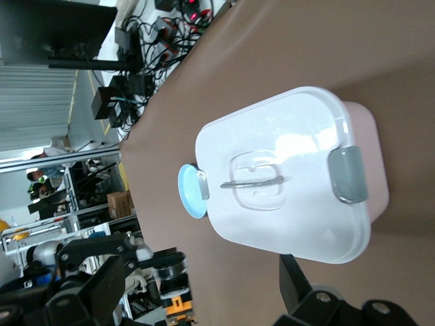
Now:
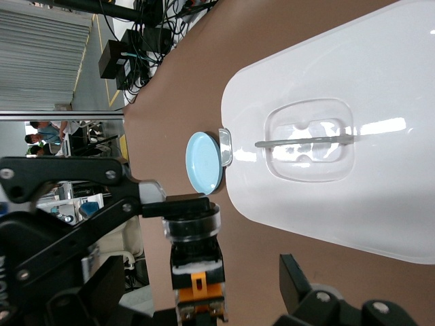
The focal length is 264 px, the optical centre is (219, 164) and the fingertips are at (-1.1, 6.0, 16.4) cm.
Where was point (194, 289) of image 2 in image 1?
[175, 306]
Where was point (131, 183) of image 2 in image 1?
[131, 250]
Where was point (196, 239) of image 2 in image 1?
[173, 277]
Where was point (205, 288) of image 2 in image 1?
[181, 305]
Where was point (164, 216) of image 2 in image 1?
[153, 266]
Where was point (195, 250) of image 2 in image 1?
[173, 284]
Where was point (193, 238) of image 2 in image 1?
[171, 277]
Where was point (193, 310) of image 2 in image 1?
[176, 319]
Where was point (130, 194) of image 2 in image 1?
[131, 257]
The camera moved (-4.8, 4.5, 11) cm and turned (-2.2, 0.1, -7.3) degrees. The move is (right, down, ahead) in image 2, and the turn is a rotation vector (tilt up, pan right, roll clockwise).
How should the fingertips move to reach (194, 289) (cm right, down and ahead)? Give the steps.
In image 1: (175, 306)
Lens distortion: small
Corrected for the turn = (175, 306) rotated by (2.2, -0.1, 7.3) degrees = (159, 287)
Parallax in x = 159 - 194 = -35 px
Pixels from centre = 159 - 219 = -60 px
Depth = (focal length × move right - pixels from centre × move ahead) / parallax = (264 × (-4.8) - (-60) × 11) / (-35) = (-1267.2 - (-660)) / (-35) = -607.2 / (-35) = 17.3 cm
Right of the camera ≈ -1.6 cm
Down from the camera ≈ 8.4 cm
From the fingertips = (right, down, depth) - fingertips = (-1.6, 8.4, 17.3) - (-1.1, 6.0, 16.4) = (-0.5, 2.4, 0.9) cm
Between the fingers? no
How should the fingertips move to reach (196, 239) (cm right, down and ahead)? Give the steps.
In image 1: (173, 277)
Lens distortion: small
Corrected for the turn = (173, 277) rotated by (2.2, -0.1, 7.3) degrees = (160, 259)
Parallax in x = 160 - 196 = -36 px
Pixels from centre = 160 - 219 = -59 px
Depth = (focal length × move right - pixels from centre × move ahead) / parallax = (264 × (-4.8) - (-59) × 11) / (-36) = (-1267.2 - (-649)) / (-36) = -618.2 / (-36) = 17.2 cm
Right of the camera = (x - centre x) × depth / focal length = (196 - 219) × 17.2 / 264 = -1.5 cm
Down from the camera = (y - centre y) × depth / focal length = (239 - 164) × 17.2 / 264 = 4.9 cm
From the fingertips = (right, down, depth) - fingertips = (-1.5, 4.9, 17.2) - (-1.1, 6.0, 16.4) = (-0.4, -1.1, 0.8) cm
Between the fingers? maybe
